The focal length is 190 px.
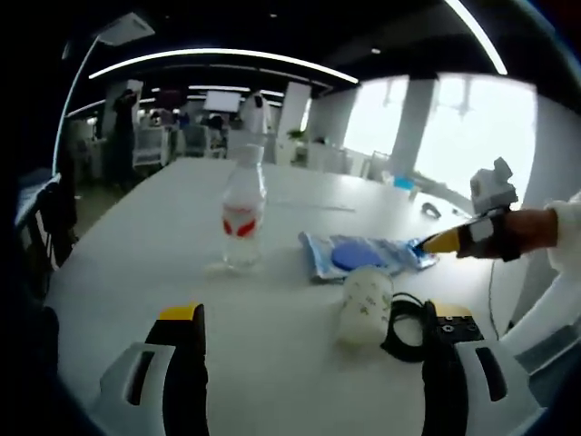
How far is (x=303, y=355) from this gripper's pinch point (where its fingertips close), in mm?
104

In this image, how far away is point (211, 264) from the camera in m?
0.264

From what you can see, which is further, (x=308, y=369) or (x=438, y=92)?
(x=438, y=92)

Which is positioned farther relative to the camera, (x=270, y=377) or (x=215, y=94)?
(x=215, y=94)

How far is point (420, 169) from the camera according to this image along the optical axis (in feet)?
7.976

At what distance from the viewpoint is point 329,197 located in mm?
694

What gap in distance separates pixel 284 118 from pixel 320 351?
5839 millimetres

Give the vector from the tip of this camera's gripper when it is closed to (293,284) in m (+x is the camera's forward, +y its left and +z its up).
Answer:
(0.148, 0.020, -0.039)

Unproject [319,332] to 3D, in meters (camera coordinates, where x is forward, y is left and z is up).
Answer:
(0.204, -0.012, -0.131)

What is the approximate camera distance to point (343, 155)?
1.777 m

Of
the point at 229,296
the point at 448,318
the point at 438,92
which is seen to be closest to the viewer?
the point at 448,318

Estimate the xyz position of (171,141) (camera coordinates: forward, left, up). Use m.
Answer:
(2.638, 2.533, 1.508)

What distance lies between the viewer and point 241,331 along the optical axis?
0.596ft

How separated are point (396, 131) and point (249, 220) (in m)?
3.512

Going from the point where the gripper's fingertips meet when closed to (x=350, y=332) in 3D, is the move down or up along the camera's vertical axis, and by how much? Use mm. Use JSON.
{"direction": "down", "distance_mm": 66}

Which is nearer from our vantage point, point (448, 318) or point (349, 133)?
point (448, 318)

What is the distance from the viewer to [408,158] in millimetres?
2634

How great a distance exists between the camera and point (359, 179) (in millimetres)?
1214

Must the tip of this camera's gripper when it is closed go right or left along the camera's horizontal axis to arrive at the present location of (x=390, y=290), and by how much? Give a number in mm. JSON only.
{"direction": "right", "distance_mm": 105}

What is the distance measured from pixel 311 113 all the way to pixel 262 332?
637.9 cm

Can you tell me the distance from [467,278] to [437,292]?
185mm

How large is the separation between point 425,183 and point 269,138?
2141 mm

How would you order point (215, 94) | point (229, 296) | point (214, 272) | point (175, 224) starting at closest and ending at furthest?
point (229, 296) → point (214, 272) → point (175, 224) → point (215, 94)

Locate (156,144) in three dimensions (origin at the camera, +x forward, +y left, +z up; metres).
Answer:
(1.778, 1.994, 1.026)

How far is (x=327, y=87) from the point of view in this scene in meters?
4.807

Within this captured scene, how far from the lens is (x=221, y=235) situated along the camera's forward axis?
1.105 ft

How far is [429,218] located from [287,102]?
548.0cm
